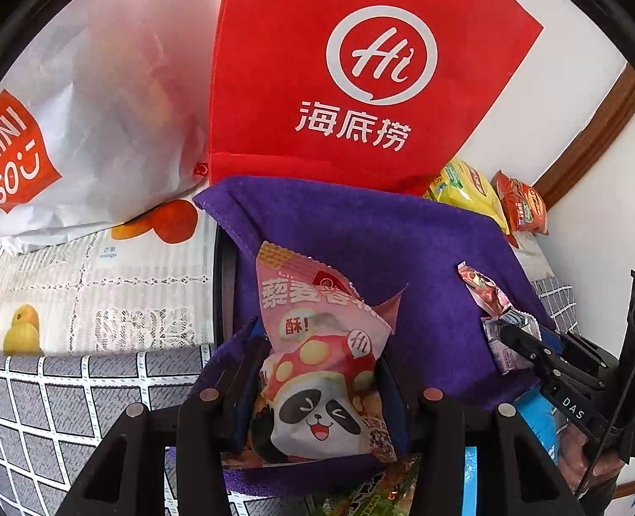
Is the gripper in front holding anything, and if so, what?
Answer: The gripper at the bottom centre has a pink snack packet with a cartoon panda on it between its jaws.
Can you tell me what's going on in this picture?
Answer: A black gripper is around a pink panda snack packet over a purple cloth, with other snack packets, a red bag and a white plastic bag nearby, and a second black gripper on the right by a small shiny packet.
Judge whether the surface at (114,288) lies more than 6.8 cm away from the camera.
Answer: yes
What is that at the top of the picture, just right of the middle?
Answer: It is a red bag with a white circular "Hi" logo and white Chinese characters on it.
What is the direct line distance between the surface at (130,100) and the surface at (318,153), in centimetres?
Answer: Straight-line distance, the surface at (130,100) to the surface at (318,153): 15.3 cm.
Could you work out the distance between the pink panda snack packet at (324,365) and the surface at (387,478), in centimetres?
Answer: The distance from the pink panda snack packet at (324,365) to the surface at (387,478) is 6.8 cm.
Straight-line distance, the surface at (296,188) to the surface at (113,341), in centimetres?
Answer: The distance of the surface at (296,188) from the surface at (113,341) is about 17.9 cm.
